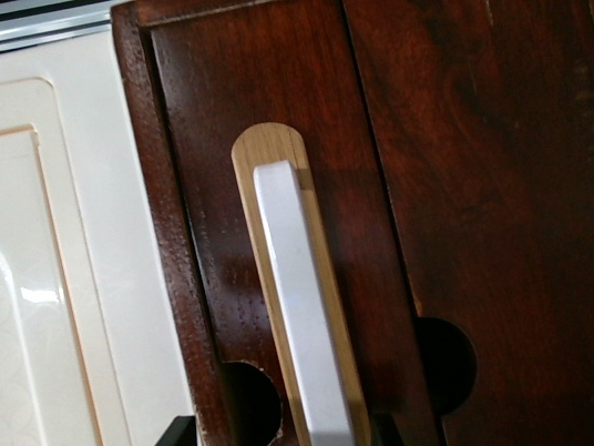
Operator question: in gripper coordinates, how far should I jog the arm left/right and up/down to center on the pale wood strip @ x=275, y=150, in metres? 0.002 m to the left, 0.098 m up
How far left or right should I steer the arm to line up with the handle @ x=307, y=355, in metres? 0.011 m to the right
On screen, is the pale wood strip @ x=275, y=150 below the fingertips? no
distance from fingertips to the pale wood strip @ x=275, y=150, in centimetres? 10.1 cm
